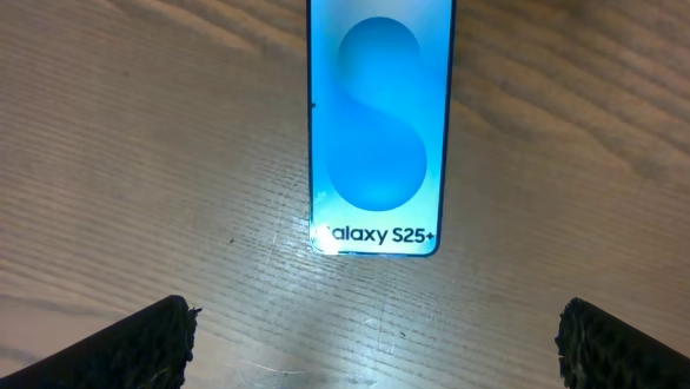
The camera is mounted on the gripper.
The gripper tips — how far from the phone @ (380,31)? -> 14.9 centimeters.
